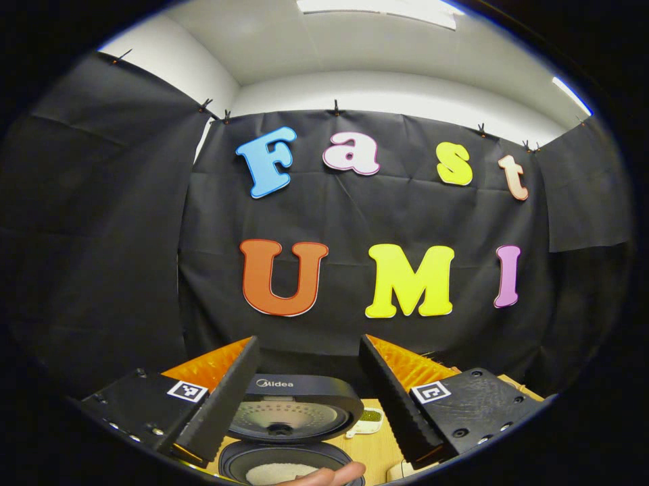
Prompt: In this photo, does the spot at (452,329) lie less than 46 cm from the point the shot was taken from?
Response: Nope

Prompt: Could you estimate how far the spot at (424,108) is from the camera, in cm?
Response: 83.6 cm

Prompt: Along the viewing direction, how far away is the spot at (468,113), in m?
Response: 0.826 m

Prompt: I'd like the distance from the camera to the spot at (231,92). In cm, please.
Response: 115.8 cm

